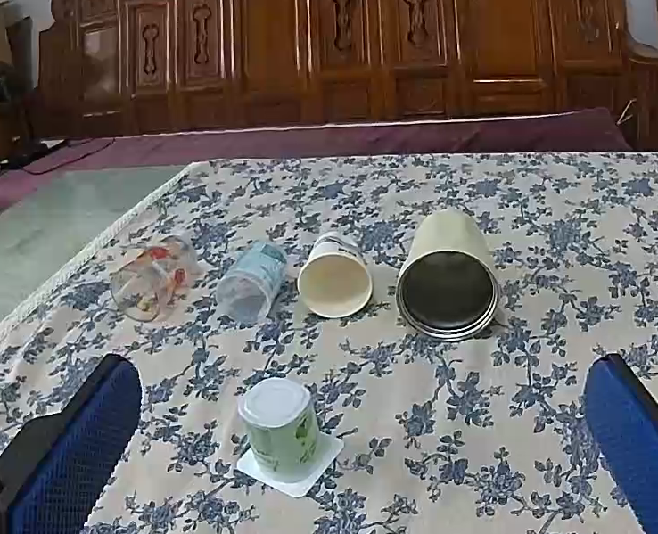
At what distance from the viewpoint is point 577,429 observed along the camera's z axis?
14.57 inches

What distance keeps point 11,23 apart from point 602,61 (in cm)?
227.5

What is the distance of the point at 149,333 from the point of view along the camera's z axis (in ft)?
1.848

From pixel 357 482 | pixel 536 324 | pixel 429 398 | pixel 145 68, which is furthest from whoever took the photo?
pixel 145 68

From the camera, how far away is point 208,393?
18.50 inches

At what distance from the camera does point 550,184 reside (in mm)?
743

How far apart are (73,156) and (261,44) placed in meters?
0.735

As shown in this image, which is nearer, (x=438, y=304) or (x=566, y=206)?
(x=438, y=304)

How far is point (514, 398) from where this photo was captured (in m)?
0.412

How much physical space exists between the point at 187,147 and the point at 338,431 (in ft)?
4.333

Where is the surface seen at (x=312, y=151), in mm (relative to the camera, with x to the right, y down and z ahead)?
(-43, -289, 1366)

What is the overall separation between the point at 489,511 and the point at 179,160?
1.335m

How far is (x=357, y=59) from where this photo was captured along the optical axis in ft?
4.964

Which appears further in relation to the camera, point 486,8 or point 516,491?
point 486,8

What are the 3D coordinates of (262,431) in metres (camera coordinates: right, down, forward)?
(-0.045, 0.110, 0.354)

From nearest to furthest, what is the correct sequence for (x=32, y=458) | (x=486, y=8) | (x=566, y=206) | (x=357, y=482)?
(x=32, y=458) → (x=357, y=482) → (x=566, y=206) → (x=486, y=8)

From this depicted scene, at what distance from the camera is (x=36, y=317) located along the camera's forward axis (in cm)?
61.5

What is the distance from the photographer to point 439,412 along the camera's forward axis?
415 mm

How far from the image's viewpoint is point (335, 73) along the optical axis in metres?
1.536

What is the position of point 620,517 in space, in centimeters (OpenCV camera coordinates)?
(18.5, 16.9, 29.5)

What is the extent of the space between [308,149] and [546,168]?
72.5 centimetres

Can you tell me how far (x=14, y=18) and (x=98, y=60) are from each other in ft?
1.936

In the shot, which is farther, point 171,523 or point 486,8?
point 486,8
